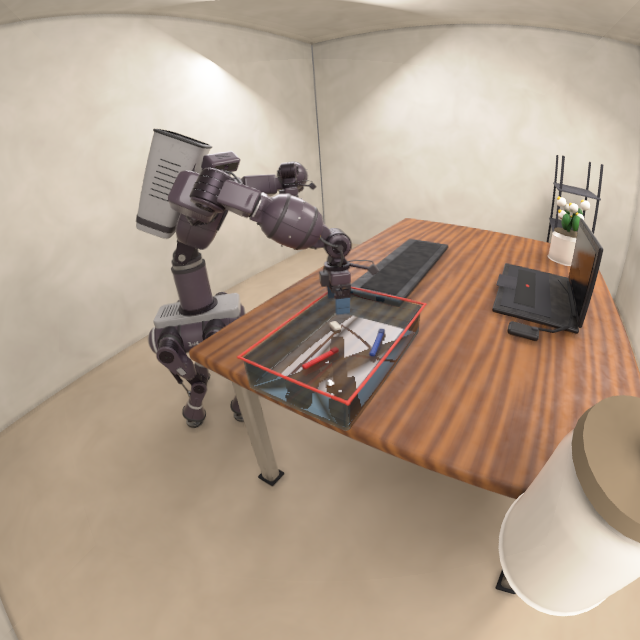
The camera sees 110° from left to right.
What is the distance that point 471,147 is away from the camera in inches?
108.95

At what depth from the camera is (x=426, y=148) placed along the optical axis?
3.037 meters

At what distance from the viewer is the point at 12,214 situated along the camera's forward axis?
4.450 feet

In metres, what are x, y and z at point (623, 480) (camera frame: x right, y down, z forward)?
(0.328, 0.174, 0.222)

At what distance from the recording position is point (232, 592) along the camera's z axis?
886 millimetres

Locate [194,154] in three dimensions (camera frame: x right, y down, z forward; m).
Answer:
(-0.462, -0.610, 1.062)

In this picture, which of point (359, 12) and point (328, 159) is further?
point (328, 159)

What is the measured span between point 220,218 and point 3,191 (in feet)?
5.200

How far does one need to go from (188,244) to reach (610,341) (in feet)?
5.344

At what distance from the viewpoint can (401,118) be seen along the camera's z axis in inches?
118.55

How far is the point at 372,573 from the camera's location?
3.091 feet

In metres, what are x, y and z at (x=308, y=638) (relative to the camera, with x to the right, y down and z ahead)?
(-0.038, 1.048, 0.737)

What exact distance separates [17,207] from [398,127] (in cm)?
348.8

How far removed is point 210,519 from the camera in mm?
1162

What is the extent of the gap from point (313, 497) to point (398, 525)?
0.372m

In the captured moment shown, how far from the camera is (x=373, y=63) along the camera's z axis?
2825mm

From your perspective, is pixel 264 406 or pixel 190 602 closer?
pixel 190 602

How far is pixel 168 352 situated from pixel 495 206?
317.8cm

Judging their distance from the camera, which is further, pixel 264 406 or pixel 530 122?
pixel 530 122

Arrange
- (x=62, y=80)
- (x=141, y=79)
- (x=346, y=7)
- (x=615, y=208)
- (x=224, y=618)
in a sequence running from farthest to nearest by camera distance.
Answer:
1. (x=615, y=208)
2. (x=346, y=7)
3. (x=141, y=79)
4. (x=62, y=80)
5. (x=224, y=618)

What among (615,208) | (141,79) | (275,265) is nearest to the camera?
(141,79)

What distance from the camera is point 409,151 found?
3156mm

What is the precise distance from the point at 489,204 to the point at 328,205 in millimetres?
1984
